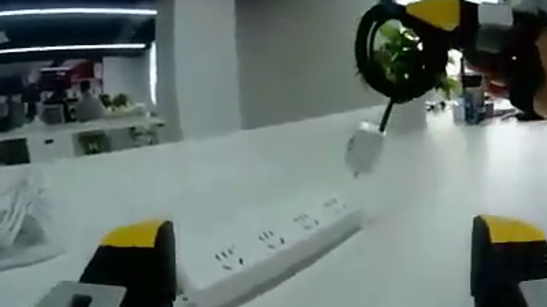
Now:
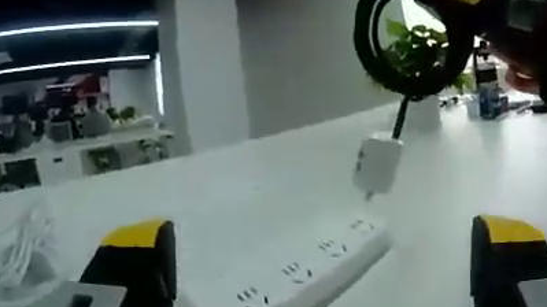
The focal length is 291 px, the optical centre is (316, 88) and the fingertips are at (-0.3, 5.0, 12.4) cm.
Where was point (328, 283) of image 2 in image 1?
[301, 250]
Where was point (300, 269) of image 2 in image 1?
[274, 236]
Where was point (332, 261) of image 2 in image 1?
[304, 232]
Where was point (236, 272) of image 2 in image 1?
[216, 236]
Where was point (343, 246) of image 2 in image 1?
[315, 220]
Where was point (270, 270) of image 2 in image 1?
[247, 234]
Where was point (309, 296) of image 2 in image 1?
[282, 260]
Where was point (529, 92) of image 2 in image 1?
[503, 98]
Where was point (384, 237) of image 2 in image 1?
[356, 216]
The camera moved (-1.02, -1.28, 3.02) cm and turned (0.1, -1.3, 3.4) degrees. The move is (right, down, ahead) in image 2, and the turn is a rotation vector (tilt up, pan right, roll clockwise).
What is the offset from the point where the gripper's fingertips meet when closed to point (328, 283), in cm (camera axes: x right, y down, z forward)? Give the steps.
In image 1: (301, 250)
Lens distortion: too large to triangulate
Estimated depth: about 19.7 cm
Right of the camera: about 1.0 cm
Down from the camera: about 15.8 cm
From the fingertips = (right, down, depth) - fingertips = (1.0, 15.8, 19.7) - (-0.3, 5.0, 12.4) = (1.3, 10.8, 7.3) cm
Would closing now pinch that exact spot? no
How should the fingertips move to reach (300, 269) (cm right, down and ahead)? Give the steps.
In image 1: (274, 236)
Lens distortion: too large to triangulate
Estimated depth: about 20.4 cm
Right of the camera: about -1.2 cm
Down from the camera: about 14.8 cm
From the fingertips = (right, down, depth) - fingertips = (-1.2, 14.8, 20.4) - (-0.3, 5.0, 12.4) = (-0.9, 9.8, 8.0) cm
Would closing now pinch that exact spot? no
